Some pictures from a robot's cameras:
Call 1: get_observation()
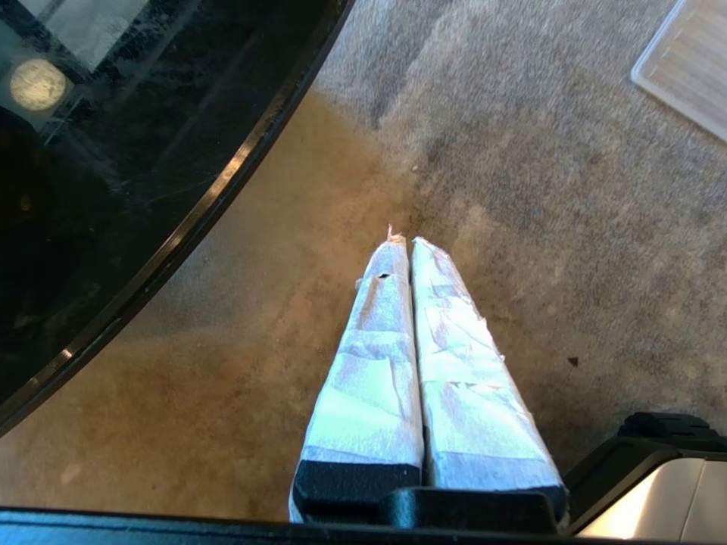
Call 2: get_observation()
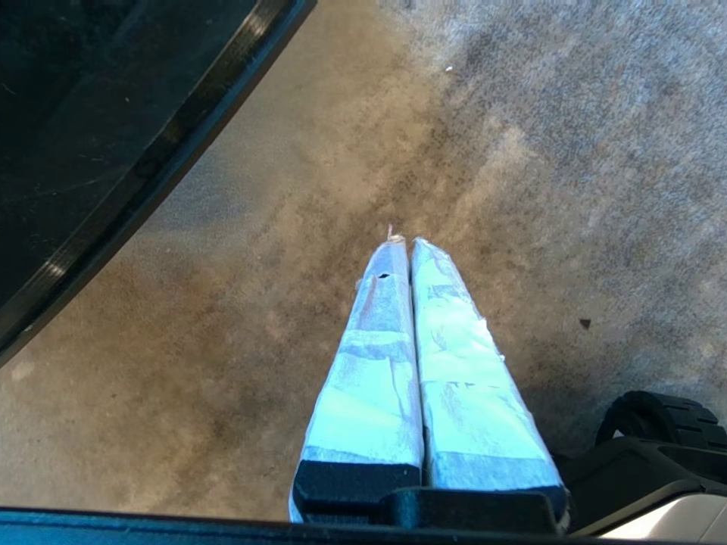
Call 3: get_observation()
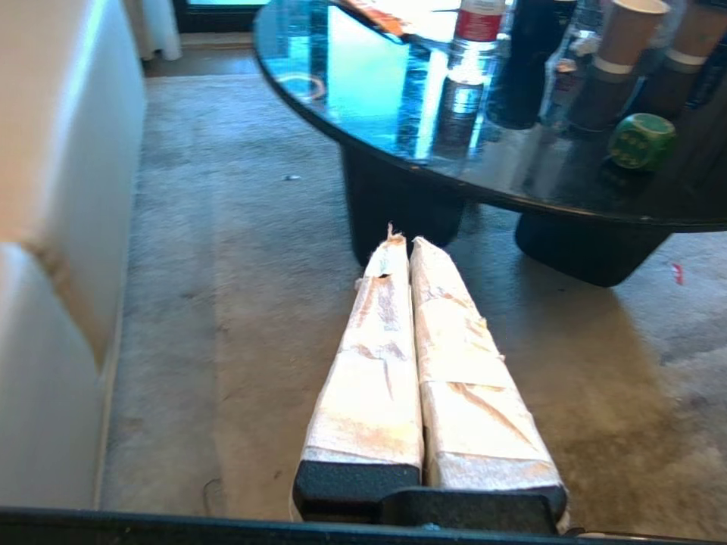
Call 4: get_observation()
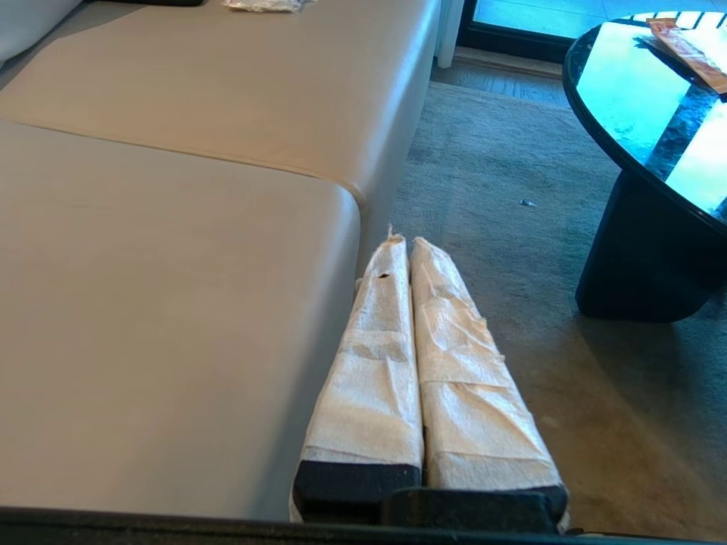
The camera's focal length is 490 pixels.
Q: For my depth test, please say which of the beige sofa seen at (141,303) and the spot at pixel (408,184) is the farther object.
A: the spot at pixel (408,184)
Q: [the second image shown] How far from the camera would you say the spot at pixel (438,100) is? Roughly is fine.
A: 53 cm
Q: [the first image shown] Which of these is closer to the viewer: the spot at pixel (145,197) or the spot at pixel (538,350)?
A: the spot at pixel (145,197)
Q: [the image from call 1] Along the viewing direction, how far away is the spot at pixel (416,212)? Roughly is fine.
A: 65 cm
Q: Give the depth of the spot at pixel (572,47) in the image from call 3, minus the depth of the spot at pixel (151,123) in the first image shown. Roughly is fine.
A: 64 cm
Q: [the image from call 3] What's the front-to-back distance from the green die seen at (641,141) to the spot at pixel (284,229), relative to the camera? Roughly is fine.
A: 57 cm
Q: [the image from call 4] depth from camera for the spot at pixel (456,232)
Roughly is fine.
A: 117 cm
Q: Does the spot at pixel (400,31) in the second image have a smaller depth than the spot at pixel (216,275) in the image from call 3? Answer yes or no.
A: yes
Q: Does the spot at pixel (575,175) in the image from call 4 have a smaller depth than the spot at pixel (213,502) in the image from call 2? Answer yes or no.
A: no
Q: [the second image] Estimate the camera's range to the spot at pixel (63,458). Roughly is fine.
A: 56 cm
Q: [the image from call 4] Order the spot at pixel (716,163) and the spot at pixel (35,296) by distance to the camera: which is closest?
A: the spot at pixel (35,296)
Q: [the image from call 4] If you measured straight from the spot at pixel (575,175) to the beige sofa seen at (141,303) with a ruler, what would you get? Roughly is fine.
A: 128 cm
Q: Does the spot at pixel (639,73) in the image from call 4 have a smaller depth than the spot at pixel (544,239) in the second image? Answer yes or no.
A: no
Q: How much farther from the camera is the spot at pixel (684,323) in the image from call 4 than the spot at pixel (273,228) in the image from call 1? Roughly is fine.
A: 38 cm
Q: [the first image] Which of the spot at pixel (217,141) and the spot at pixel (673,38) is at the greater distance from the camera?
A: the spot at pixel (673,38)
